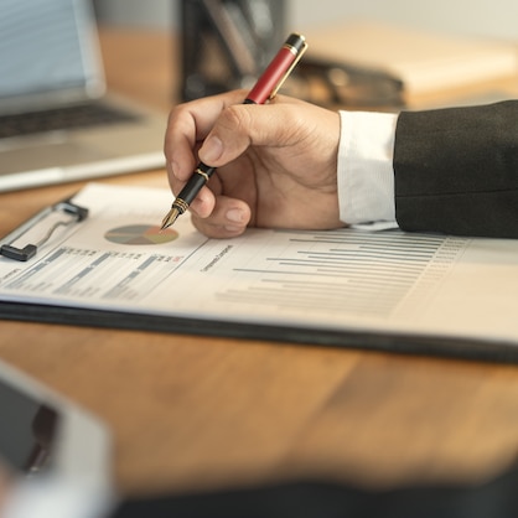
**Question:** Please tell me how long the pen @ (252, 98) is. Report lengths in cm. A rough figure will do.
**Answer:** 15cm.

